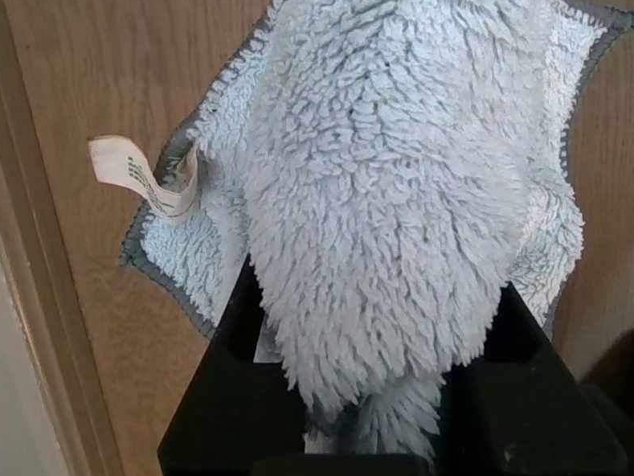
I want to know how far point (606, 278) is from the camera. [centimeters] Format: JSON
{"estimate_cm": 51.9}
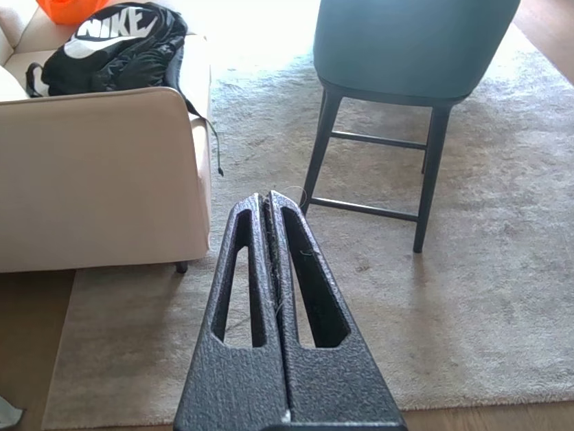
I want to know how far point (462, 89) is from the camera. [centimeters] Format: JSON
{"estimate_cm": 103.9}
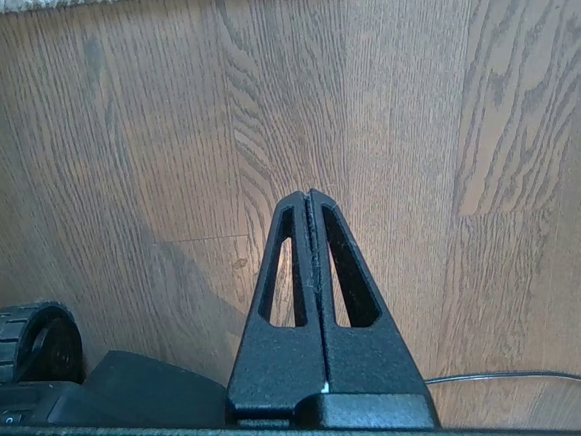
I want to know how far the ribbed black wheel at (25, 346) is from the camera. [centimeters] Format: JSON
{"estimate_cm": 42.7}
